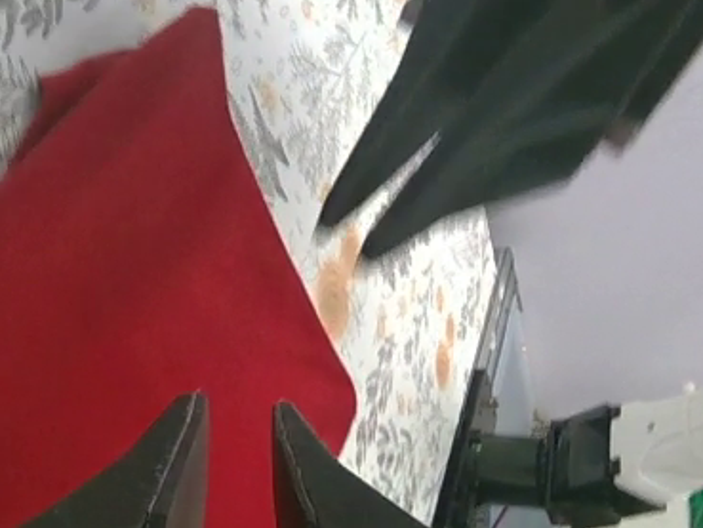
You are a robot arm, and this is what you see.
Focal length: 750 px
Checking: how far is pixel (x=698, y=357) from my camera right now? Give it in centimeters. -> 90.9 cm
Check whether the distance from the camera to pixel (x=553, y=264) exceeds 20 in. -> yes
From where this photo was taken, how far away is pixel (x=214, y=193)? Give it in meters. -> 0.284 m
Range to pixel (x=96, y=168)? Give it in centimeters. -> 22.4 cm
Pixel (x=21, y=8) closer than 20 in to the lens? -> yes
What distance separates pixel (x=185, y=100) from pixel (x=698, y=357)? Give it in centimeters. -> 80.4 cm
